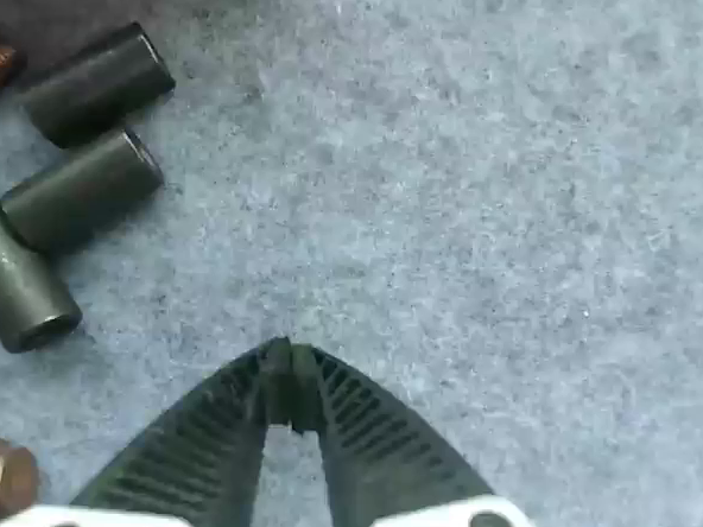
Q1. The spot at column 424, row 137 — depth? In cm, please.
A1. 14 centimetres

Q2. camera to the spot at column 622, row 519 distance pls
In cm, please.
A2. 13 centimetres

Q3. what is distance of the spot at column 19, row 442 to the camera
In cm, please.
A3. 13 centimetres

Q4. Can you tell how far the spot at column 546, row 183 is from the camera? In cm, please.
A4. 14 centimetres

Q5. Length of the straight line joining the spot at column 19, row 442 and the spot at column 619, row 19? In cm, please.
A5. 19 centimetres

Q6. Taking depth into account, what's the distance between the spot at column 54, row 270 and the spot at column 622, row 519? In cm, please.
A6. 15 centimetres

